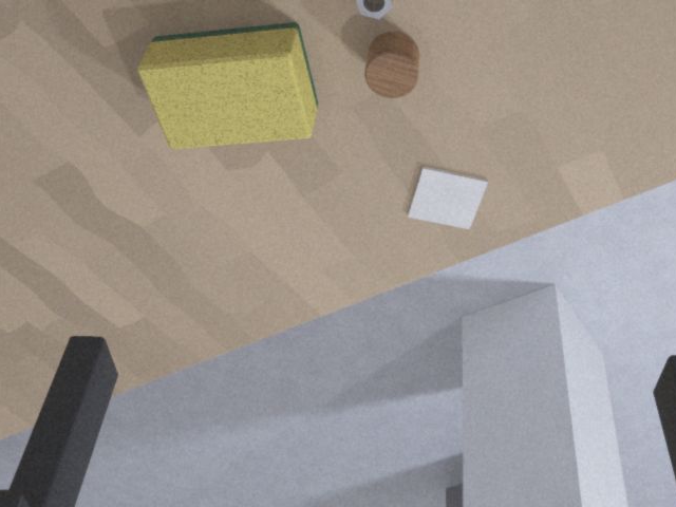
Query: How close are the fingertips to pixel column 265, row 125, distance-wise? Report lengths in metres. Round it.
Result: The gap between the jaw tips and pixel column 265, row 125 is about 0.38 metres.
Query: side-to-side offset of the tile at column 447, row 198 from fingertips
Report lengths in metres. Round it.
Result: The sideways correction needed to align the end effector with the tile at column 447, row 198 is 0.03 metres to the right.
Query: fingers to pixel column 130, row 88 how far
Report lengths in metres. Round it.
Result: Distance from the fingertips to pixel column 130, row 88: 0.45 metres.
